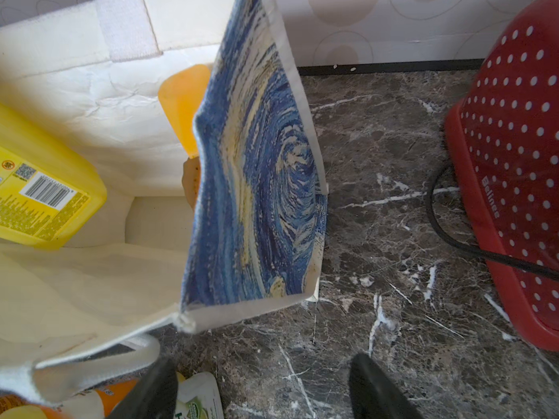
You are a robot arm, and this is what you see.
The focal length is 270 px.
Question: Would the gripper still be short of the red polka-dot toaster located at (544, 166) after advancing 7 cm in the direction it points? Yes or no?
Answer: yes

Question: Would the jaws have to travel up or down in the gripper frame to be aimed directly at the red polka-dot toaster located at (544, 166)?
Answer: up

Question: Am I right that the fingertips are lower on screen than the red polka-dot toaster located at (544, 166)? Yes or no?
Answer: yes

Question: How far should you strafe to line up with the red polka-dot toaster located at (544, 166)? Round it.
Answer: right by 22 cm

